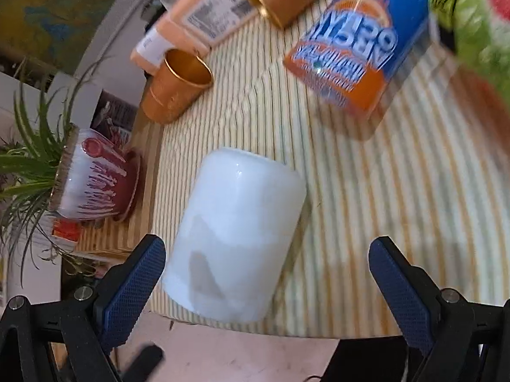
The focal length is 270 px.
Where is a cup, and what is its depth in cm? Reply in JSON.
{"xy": [236, 240], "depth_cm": 14.5}
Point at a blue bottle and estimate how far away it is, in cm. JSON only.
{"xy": [365, 35], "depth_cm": 13.1}
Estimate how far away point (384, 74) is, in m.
0.141
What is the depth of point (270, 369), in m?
0.907
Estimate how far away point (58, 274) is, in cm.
168.2
